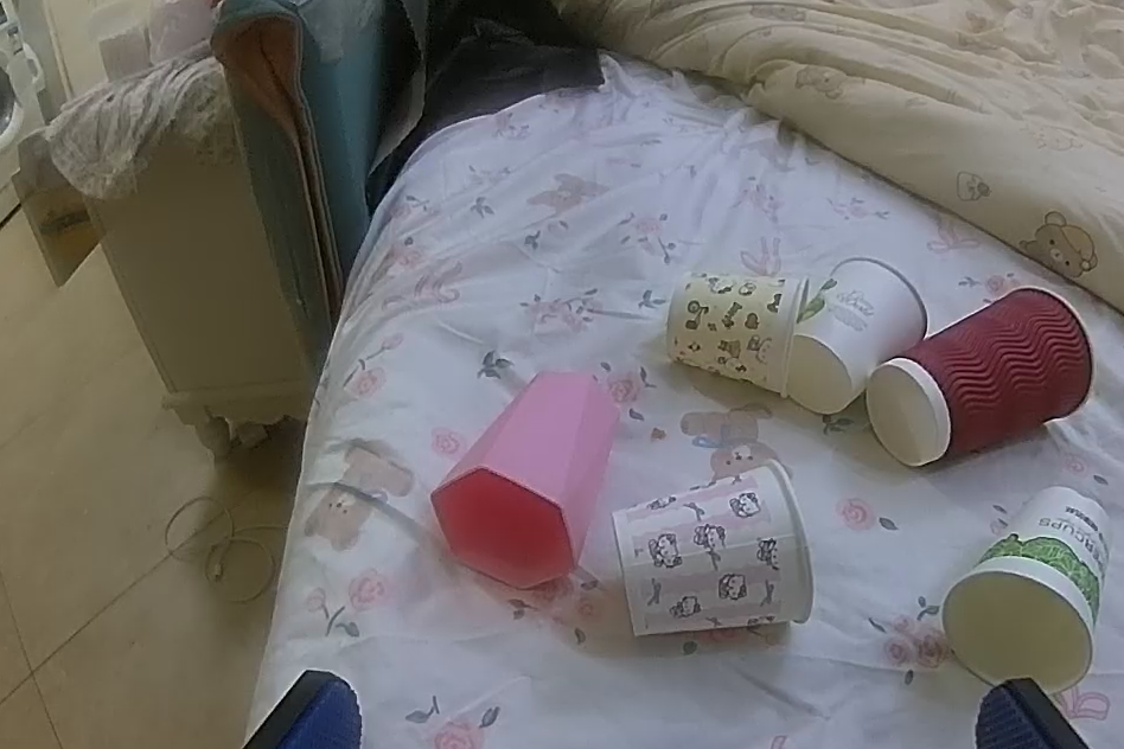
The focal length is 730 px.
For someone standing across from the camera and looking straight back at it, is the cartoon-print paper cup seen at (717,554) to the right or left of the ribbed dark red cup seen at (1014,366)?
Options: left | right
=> right
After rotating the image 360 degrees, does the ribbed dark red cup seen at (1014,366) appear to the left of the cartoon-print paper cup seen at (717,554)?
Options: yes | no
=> no
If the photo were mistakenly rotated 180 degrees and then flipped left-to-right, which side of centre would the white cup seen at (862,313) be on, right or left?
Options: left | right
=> right
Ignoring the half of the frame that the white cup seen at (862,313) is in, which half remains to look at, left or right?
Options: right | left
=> left
